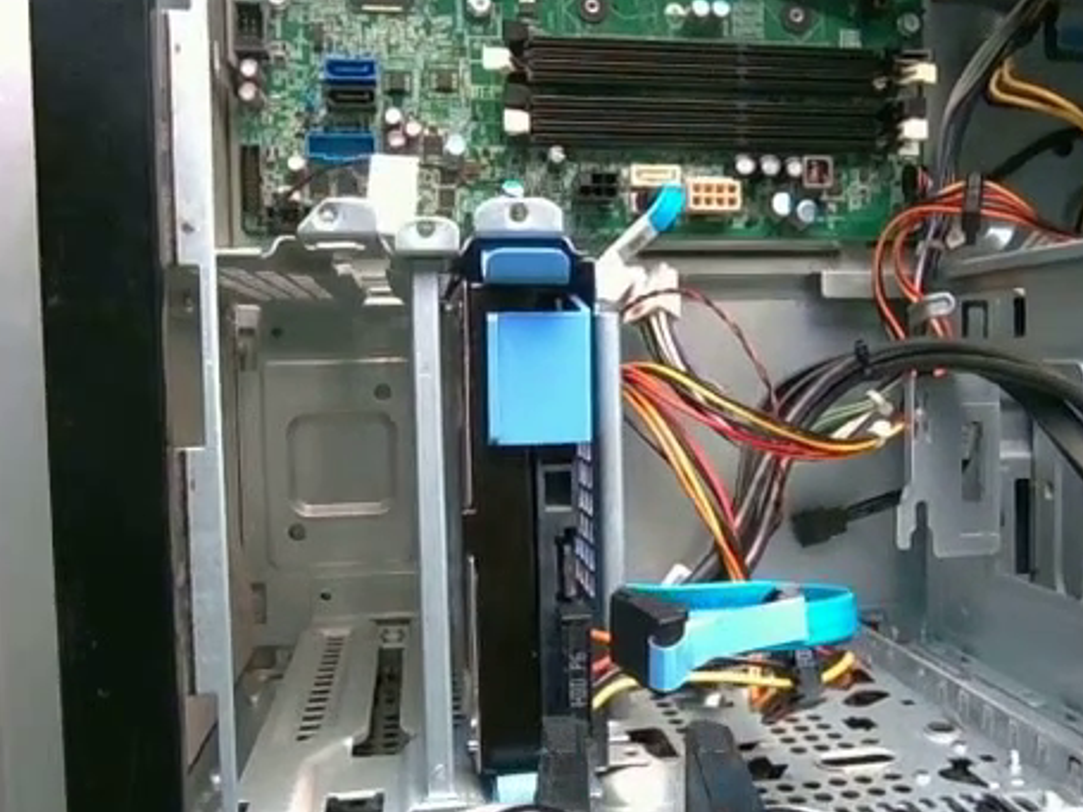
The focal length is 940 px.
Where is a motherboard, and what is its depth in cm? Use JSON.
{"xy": [520, 3], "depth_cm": 32.0}
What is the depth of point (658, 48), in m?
0.325
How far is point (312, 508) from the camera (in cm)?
33.1
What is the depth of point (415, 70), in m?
0.316
